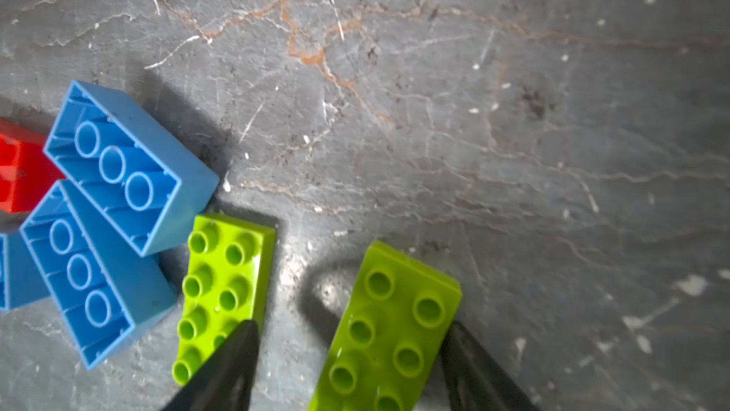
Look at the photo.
Please find the distance between the lime green brick at x=384, y=340 and the gripper's fingertips.

About 0.5 in from the lime green brick at x=384, y=340.

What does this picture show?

Two dark gripper fingers reach towards a green toy brick on a grey, cracked-looking surface, with more green, blue and red toy bricks to the left.

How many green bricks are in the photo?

There are two green bricks.

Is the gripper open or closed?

It is open.

